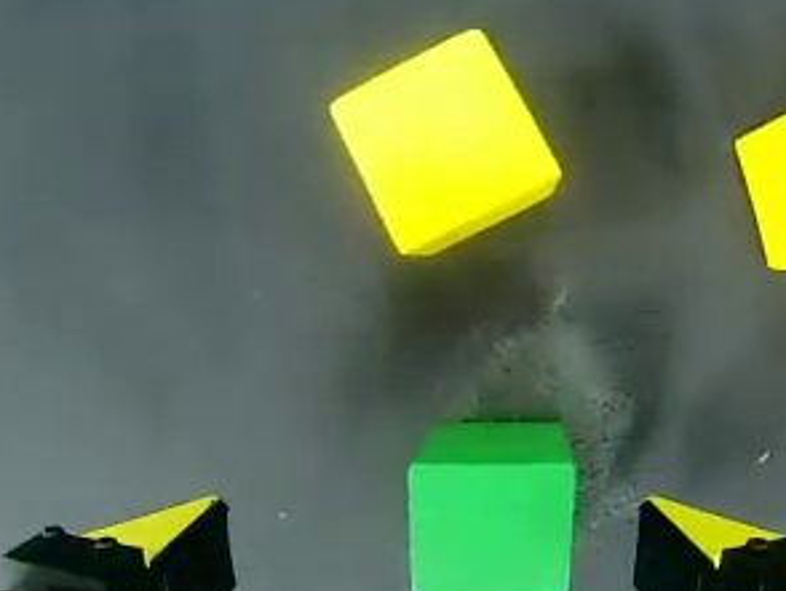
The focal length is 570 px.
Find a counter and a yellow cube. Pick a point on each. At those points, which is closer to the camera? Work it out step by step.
Counter: pixel (116, 303), depth ≈ 13.1 cm
Yellow cube: pixel (445, 143), depth ≈ 8.9 cm
Compare the depths: 8.9 < 13.1
Answer: yellow cube
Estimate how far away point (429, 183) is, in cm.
9.0
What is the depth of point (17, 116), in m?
0.131
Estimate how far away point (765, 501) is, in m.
0.113
